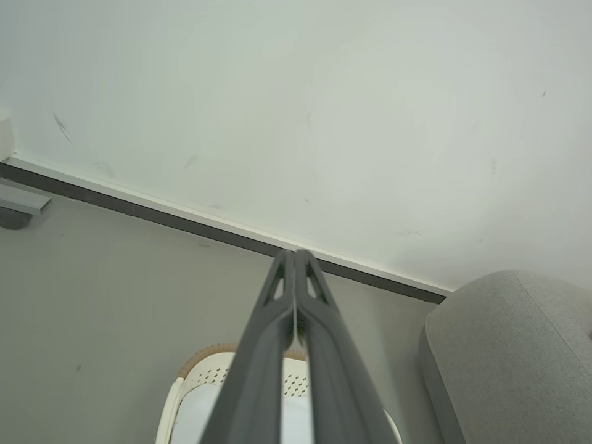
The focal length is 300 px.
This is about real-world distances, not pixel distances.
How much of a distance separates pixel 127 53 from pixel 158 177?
24.8 cm

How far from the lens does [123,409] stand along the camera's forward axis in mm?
425

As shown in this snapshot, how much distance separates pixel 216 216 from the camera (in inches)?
29.13

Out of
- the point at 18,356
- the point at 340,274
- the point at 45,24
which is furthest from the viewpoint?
the point at 340,274

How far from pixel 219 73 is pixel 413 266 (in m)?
0.688

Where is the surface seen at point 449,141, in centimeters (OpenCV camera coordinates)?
(32.2, -16.9, 64.4)

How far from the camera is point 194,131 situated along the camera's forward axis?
615 mm

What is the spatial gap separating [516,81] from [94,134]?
83.7 cm

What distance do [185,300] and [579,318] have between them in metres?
0.701

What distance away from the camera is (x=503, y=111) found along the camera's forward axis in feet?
1.998

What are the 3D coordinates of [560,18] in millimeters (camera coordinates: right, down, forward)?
(454, -351, 515)

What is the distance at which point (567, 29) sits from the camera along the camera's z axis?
526 millimetres

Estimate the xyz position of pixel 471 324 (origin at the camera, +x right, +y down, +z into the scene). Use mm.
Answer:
(330, 193, 563)

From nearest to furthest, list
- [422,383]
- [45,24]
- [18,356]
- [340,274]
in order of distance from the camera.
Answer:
[18,356], [45,24], [422,383], [340,274]

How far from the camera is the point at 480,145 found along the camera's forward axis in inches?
25.61

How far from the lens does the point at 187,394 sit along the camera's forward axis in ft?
1.344

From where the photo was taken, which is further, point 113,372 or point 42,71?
point 42,71

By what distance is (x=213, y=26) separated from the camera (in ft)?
1.683

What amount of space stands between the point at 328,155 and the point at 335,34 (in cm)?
21.9

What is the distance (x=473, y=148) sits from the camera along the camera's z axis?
65.3cm

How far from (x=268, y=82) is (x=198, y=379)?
0.516m

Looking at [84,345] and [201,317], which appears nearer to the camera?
[84,345]

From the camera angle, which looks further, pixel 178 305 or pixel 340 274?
pixel 340 274
